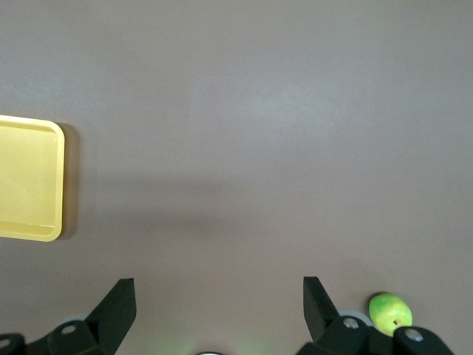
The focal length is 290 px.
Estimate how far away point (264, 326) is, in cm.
68.0
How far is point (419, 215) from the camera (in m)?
0.63
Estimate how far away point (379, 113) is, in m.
0.60
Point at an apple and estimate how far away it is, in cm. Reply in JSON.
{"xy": [390, 312], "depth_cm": 59.9}
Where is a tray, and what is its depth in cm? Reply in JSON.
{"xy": [58, 181], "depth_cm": 60.0}
